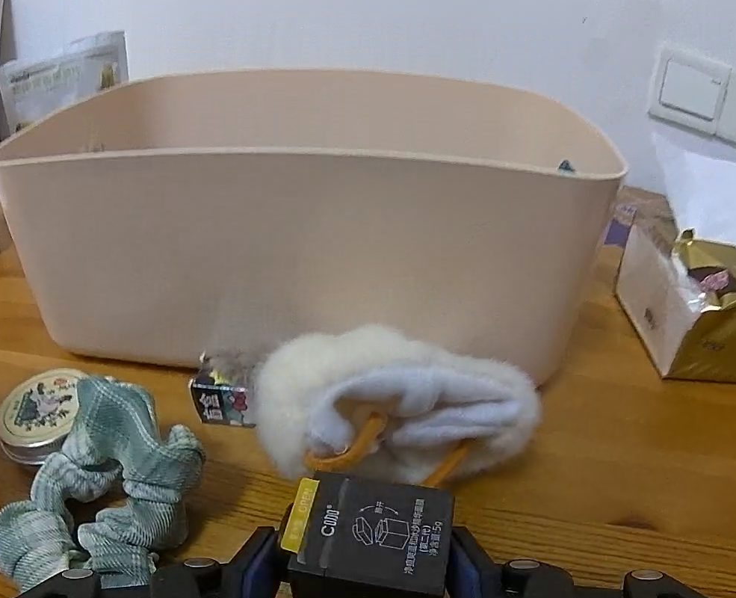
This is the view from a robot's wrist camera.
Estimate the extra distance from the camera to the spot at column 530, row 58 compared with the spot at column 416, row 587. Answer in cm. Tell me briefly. My estimate is 44.3 centimetres.
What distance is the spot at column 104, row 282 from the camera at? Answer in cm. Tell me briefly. It's roughly 23.3 centimetres from the lens.
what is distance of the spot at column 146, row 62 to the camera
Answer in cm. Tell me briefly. I'd say 60.0 centimetres.
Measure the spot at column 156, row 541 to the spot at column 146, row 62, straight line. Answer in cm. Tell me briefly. My estimate is 60.5 centimetres.
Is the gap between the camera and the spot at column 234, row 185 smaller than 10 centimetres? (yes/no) no
